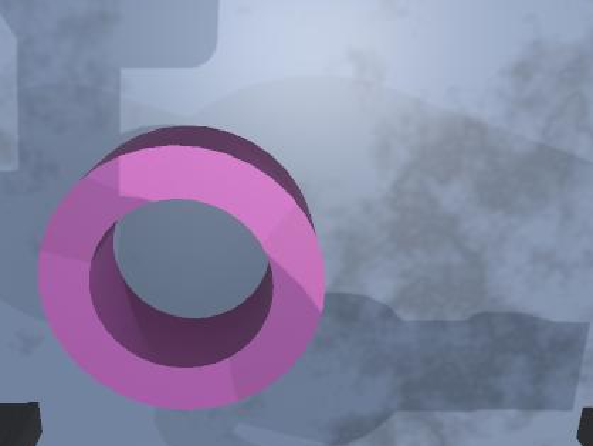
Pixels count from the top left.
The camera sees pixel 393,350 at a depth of 13.1cm.
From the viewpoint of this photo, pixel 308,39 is 10.9cm away.
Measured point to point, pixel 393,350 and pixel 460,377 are 1.6cm apart.
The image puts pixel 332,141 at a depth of 11.5cm.
